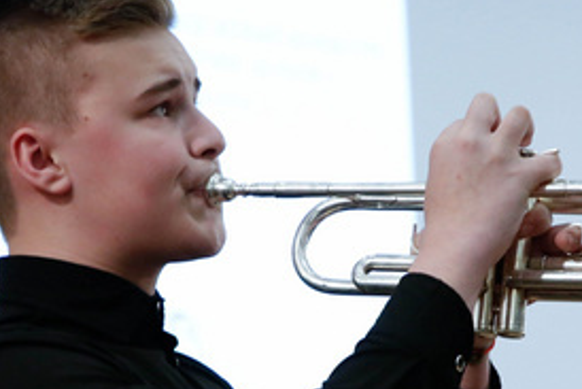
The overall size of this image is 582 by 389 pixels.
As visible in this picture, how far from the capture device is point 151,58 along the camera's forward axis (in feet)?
9.74

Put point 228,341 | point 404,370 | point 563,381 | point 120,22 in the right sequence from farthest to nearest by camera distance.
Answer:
point 563,381 → point 228,341 → point 120,22 → point 404,370

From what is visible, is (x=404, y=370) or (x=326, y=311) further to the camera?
(x=326, y=311)

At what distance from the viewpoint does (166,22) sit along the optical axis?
3077mm

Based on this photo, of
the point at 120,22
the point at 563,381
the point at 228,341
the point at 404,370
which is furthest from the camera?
the point at 563,381

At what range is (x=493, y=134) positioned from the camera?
278 cm

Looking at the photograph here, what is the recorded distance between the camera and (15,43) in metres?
3.02

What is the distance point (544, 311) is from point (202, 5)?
1204 mm

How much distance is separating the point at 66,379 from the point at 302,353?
3.82 m

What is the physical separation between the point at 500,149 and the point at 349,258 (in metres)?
3.71

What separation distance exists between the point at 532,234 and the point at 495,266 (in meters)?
0.05

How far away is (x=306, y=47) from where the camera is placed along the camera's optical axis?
6725mm

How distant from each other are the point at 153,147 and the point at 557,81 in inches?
192

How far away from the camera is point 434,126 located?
7.12 metres

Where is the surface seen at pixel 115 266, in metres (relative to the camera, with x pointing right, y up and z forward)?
(-0.16, -0.06, 2.90)

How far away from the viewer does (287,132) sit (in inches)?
259

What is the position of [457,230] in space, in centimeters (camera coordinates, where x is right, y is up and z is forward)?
(14, -3, 268)

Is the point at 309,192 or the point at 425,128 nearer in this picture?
the point at 309,192

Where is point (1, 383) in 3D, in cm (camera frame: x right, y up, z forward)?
(-23, -15, 262)

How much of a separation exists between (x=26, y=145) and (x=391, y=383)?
0.56 meters

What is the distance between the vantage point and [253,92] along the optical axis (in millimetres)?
6552

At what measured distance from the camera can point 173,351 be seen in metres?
3.06

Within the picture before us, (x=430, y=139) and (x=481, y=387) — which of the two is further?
(x=430, y=139)
